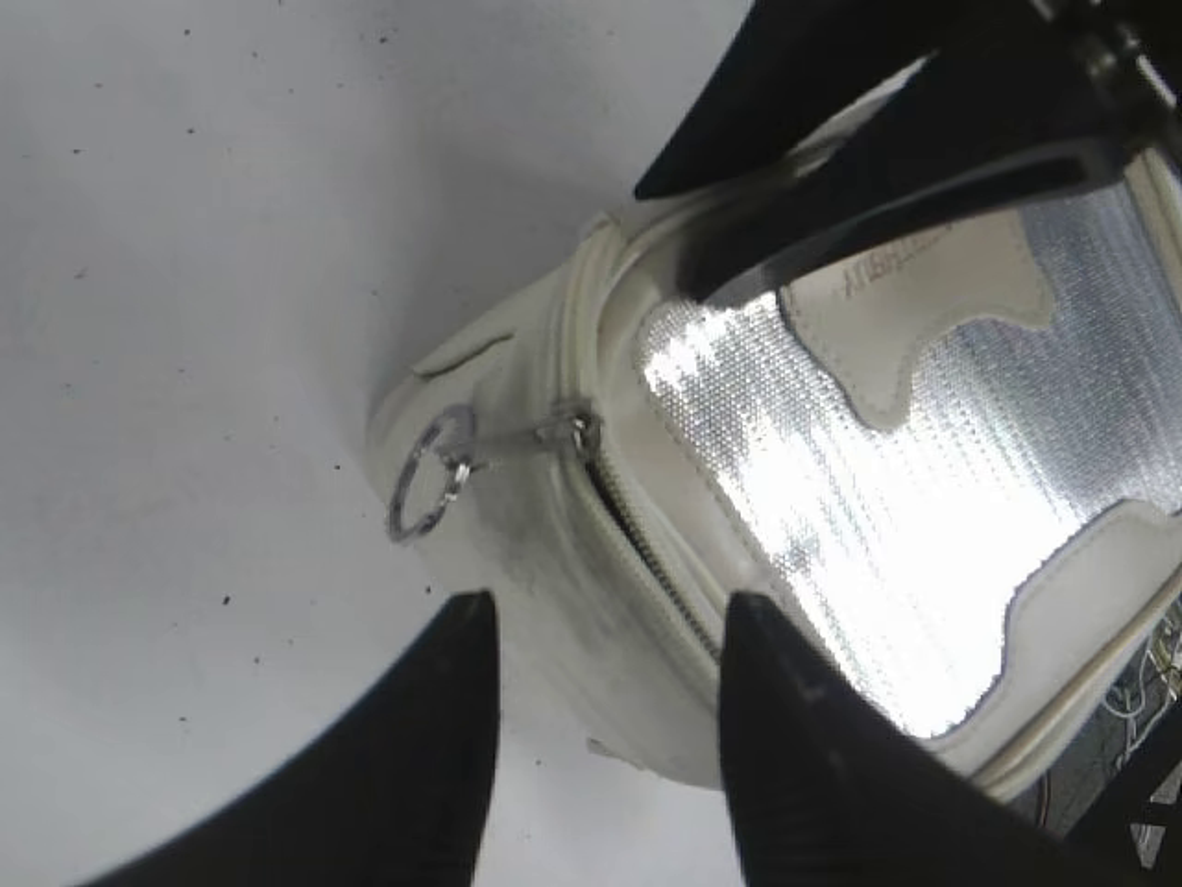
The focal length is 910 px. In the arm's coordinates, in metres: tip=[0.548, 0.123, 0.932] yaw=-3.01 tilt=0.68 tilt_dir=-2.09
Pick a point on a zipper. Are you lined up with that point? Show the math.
Zipper: pixel (638, 536)
Where the gripper would land if lowered straight down: (345, 608)
Error right in the picture ≈ 0.023 m
Error up in the picture ≈ 0.020 m
Picture right, in the arm's axes = (cos(yaw), sin(yaw)) = (cos(-3.01), sin(-3.01)) = (-0.991, -0.131)
Picture up, in the arm's axes = (-sin(yaw), cos(yaw)) = (0.131, -0.991)
Move = error right · picture right + error up · picture up = 0.023 · (-0.991, -0.131) + 0.020 · (0.131, -0.991) = (-0.020, -0.023) m
New position = tip + move = (0.548, 0.123) + (-0.020, -0.023) = (0.528, 0.100) m
Distance to move = √((-0.020)² + (-0.023)²) = 0.030 m
Lined up (within 0.02 m)? 0.030 ≥ 0.02, so no
